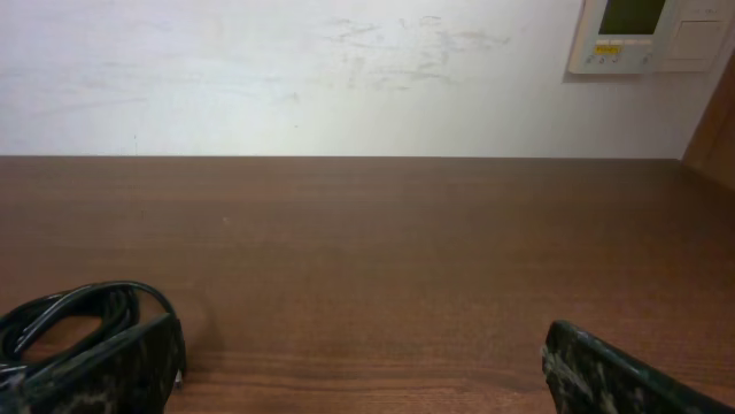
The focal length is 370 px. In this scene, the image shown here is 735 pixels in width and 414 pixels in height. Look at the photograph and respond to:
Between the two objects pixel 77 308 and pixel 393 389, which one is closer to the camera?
pixel 393 389

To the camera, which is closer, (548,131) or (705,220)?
(705,220)

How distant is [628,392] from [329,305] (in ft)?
0.947

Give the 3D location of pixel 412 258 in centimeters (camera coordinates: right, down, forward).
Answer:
(5.2, 5.6, 39.9)

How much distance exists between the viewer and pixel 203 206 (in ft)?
1.601

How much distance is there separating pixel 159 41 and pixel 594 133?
27.60 inches

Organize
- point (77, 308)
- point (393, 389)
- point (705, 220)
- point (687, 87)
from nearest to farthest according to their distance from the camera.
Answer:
1. point (393, 389)
2. point (77, 308)
3. point (705, 220)
4. point (687, 87)

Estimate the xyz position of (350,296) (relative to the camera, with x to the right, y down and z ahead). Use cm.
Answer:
(-1.3, 8.5, 34.9)

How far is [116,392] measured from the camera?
0.069 m

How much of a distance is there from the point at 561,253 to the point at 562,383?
0.363 m

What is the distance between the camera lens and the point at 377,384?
0.888ft

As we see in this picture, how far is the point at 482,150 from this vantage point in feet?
2.074

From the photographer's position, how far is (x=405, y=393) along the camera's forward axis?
265mm

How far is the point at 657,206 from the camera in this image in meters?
0.502

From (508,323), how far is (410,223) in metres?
0.172

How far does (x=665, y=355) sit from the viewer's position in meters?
0.294

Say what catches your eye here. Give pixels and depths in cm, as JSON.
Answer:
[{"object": "white wall panel", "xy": [643, 35], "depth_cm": 53.2}]

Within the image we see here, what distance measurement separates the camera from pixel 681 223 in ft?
1.527
